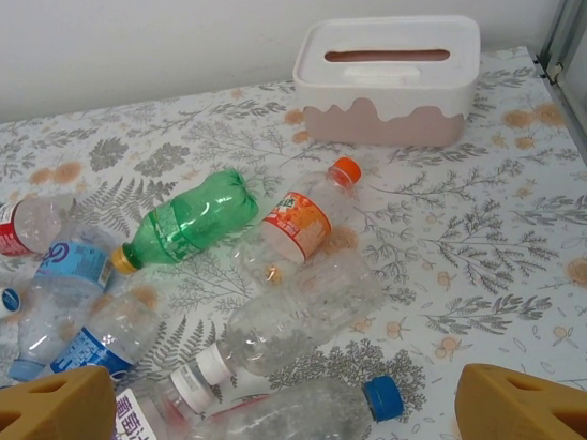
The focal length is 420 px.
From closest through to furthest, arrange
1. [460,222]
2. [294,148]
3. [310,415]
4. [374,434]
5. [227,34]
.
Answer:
[310,415], [374,434], [460,222], [294,148], [227,34]

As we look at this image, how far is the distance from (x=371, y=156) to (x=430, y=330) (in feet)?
0.699

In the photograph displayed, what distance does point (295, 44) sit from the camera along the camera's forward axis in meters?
0.614

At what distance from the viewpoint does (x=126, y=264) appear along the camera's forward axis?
0.431 metres

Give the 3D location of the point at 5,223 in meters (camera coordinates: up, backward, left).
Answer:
(-0.003, -0.434, 0.304)

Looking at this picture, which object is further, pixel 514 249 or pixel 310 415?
pixel 514 249

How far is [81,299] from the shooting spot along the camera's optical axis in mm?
423

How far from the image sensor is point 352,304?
0.363 meters

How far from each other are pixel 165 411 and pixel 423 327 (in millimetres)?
228

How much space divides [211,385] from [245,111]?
0.359 m

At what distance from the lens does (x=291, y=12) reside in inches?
22.70

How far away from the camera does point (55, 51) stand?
612 mm

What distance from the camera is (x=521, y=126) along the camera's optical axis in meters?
0.483

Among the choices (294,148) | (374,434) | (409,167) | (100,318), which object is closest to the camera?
(374,434)

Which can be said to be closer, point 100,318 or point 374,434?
point 374,434

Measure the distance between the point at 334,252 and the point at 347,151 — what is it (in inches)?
5.45

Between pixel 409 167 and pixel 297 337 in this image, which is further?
pixel 409 167

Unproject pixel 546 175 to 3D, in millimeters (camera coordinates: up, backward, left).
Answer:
(46, -440, -261)

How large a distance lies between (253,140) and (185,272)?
19.4 centimetres

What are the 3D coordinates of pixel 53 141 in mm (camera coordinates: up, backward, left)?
(115, -610, 353)

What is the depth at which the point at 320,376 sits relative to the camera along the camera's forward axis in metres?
0.362

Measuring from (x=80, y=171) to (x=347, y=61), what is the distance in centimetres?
37.5

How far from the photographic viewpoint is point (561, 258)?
38.6 centimetres
